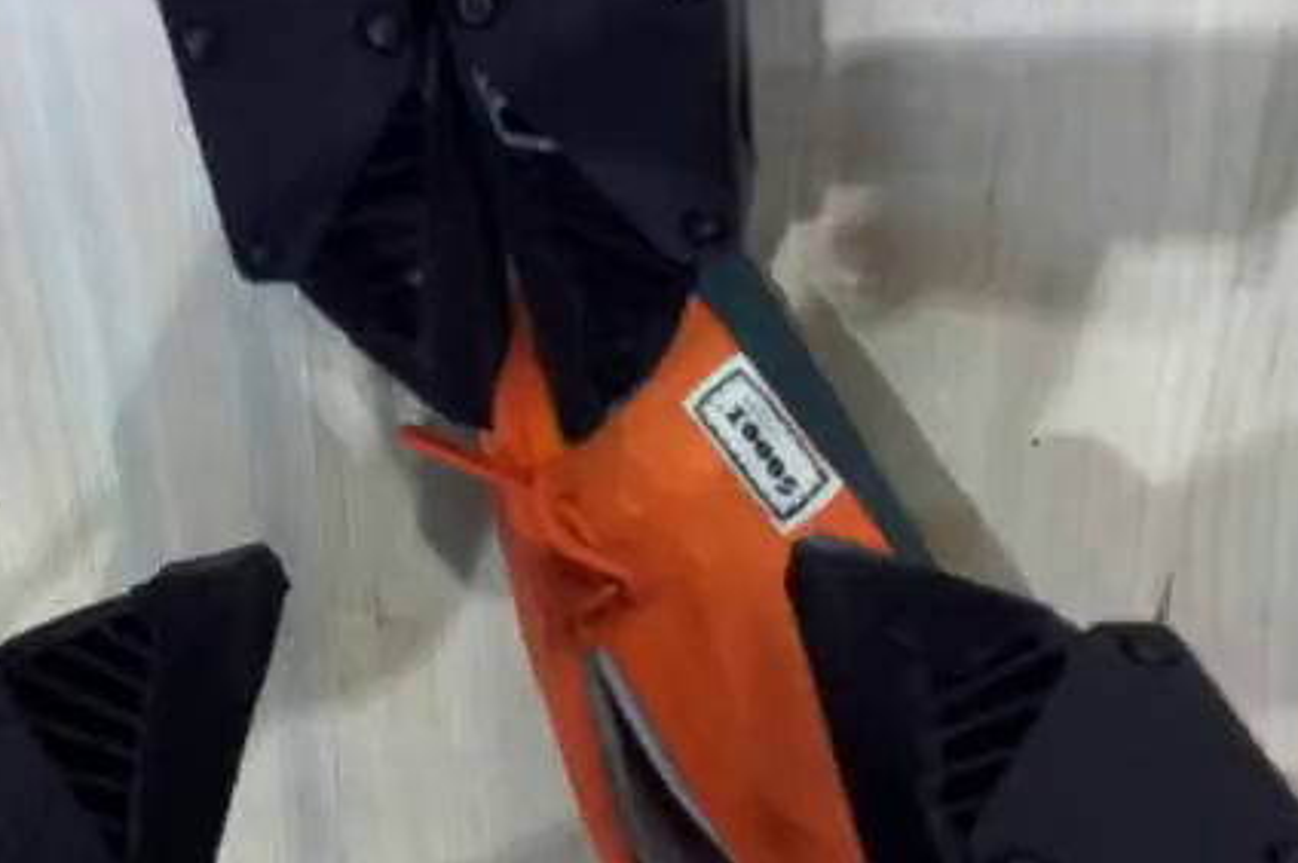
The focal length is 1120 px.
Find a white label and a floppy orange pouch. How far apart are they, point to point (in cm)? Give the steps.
White label: at (736, 408), depth ≈ 23.9 cm
Floppy orange pouch: at (659, 512), depth ≈ 22.8 cm
Offset in the image plane ≈ 2.8 cm
Depth offset = 23.9 - 22.8 = 1.1 cm
Total distance = √(offset in the image plane² + depth offset²) = √(2.8² + 1.1²) = 3.0 cm
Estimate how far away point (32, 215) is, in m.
0.329
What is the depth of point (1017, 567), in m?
0.280
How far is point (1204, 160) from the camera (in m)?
0.239
